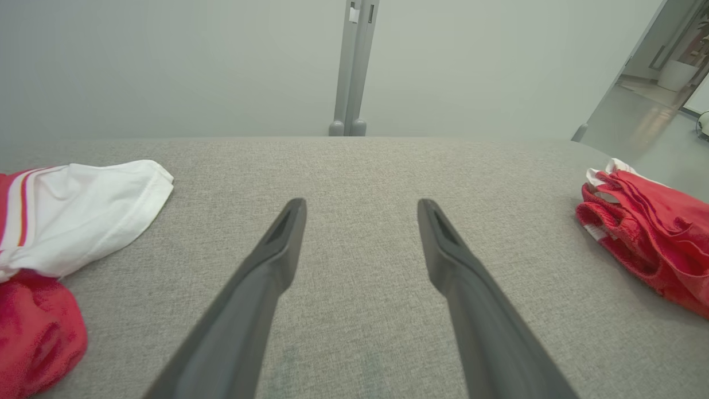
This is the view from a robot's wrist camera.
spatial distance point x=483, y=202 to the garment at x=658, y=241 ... 0.140 metres
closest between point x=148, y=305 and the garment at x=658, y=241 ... point x=148, y=305
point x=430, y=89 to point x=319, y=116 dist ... 0.294 metres
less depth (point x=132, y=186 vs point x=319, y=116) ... point x=132, y=186
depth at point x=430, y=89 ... 0.701 metres
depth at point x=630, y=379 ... 0.171 metres
